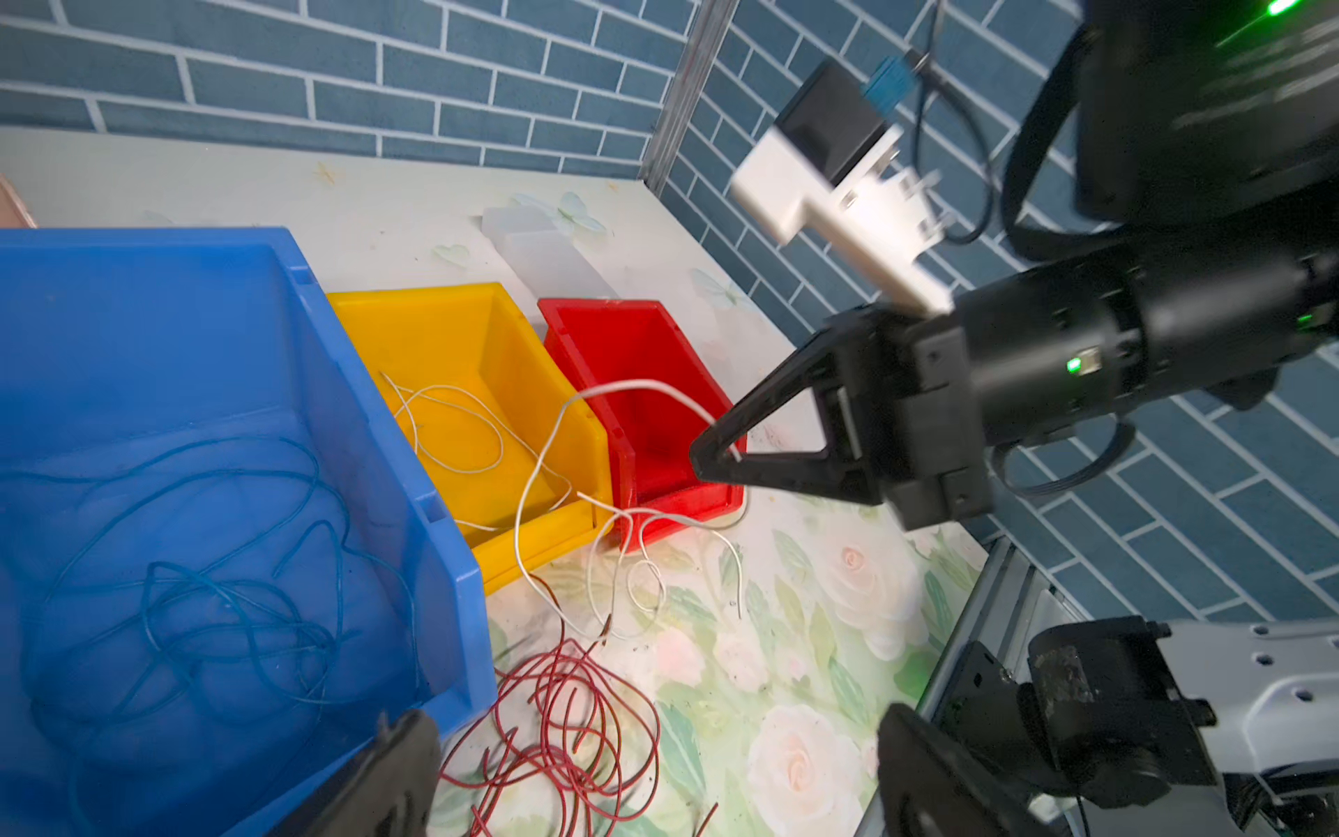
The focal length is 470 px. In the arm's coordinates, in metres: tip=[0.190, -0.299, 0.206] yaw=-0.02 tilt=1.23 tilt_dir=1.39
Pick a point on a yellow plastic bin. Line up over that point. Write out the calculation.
Yellow plastic bin: at (429, 335)
Where the gripper would land: (483, 818)
Offset right in the image ≈ -0.101 m
Offset up in the image ≈ 0.239 m
Image right, in the arm's axes = (cos(yaw), sin(yaw)) = (cos(-0.02), sin(-0.02)) = (1.000, -0.020)
Image up, in the arm's axes = (-sin(yaw), cos(yaw)) = (0.020, 1.000)
Move = offset right × image right + offset up × image up = -0.101 × (1.000, -0.020) + 0.239 × (0.020, 1.000) = (-0.096, 0.241) m
New position = tip + move = (0.190, -0.299) + (-0.096, 0.241) = (0.094, -0.058) m
Length of the move = √((-0.096)² + 0.241²) = 0.259 m
Lined up before moving (within 0.02 m)? 0.259 ≥ 0.02, so no
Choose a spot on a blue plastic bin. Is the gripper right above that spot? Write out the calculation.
Blue plastic bin: at (174, 344)
Where the gripper would land: (483, 818)
Offset right in the image ≈ -0.199 m
Offset up in the image ≈ 0.165 m
Image right, in the arm's axes = (cos(yaw), sin(yaw)) = (cos(-0.02), sin(-0.02)) = (1.000, -0.020)
Image up, in the arm's axes = (-sin(yaw), cos(yaw)) = (0.020, 1.000)
Move = offset right × image right + offset up × image up = -0.199 × (1.000, -0.020) + 0.165 × (0.020, 1.000) = (-0.196, 0.169) m
New position = tip + move = (0.190, -0.299) + (-0.196, 0.169) = (-0.006, -0.130) m
Length of the move = √((-0.196)² + 0.169²) = 0.259 m
Lined up (within 0.02 m)? 0.259 ≥ 0.02, so no
